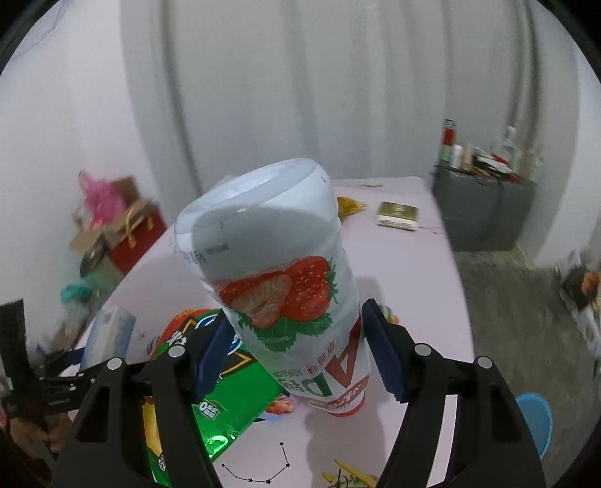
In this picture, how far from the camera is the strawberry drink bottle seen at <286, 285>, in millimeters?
71 mm

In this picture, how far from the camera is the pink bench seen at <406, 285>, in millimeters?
277 mm

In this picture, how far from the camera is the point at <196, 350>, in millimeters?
74 mm

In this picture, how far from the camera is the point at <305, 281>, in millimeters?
72 mm

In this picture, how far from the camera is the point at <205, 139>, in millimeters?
976 mm

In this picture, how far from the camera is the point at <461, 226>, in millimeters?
854 mm

